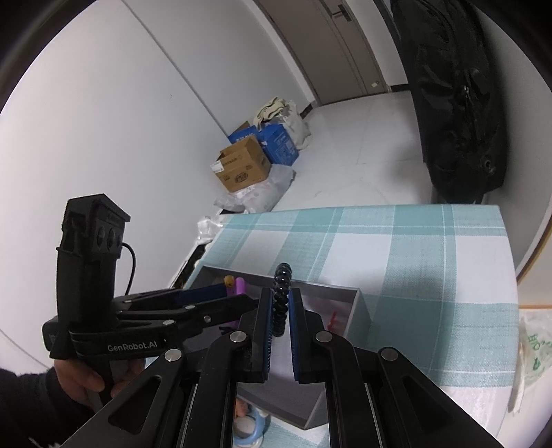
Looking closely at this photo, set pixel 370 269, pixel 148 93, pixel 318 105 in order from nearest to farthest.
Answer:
pixel 370 269 < pixel 148 93 < pixel 318 105

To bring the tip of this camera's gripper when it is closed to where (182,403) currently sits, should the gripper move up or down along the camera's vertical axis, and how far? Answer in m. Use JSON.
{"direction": "down", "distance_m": 0.017}

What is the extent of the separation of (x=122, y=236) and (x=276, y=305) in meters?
0.162

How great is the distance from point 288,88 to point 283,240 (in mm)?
2138

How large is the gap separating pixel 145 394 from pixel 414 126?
155.6 cm

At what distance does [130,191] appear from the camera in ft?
2.710

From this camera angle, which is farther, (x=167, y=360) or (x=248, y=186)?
(x=248, y=186)

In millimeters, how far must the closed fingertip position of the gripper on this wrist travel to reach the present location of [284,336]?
88

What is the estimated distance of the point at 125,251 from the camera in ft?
2.700

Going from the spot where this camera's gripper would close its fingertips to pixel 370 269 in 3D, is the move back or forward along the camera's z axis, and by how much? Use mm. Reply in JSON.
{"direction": "forward", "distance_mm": 73}

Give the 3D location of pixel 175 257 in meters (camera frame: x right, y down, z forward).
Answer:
(-0.573, 0.099, 1.052)

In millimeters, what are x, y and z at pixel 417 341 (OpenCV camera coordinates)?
(111, 83, 132)

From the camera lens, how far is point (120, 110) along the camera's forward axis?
689 millimetres

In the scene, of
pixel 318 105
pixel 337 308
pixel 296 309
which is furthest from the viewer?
pixel 318 105

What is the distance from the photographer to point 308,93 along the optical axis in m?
2.009

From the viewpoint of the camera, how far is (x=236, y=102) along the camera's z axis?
129.4 cm

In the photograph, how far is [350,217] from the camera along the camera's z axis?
10.30 inches

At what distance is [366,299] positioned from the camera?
184mm

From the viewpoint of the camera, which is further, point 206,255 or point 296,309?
point 206,255

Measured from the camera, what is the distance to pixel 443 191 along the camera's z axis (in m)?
0.329

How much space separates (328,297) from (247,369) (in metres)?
0.106

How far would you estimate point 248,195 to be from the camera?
111.1cm

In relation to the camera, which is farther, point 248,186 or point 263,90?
point 263,90

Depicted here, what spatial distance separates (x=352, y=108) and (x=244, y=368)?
217.2 centimetres

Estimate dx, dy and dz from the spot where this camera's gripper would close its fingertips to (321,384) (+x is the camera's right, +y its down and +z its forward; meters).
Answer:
(0.033, 0.085, 0.017)

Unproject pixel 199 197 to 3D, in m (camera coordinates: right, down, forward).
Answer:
(-0.467, -0.237, 1.143)

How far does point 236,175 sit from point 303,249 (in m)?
0.968
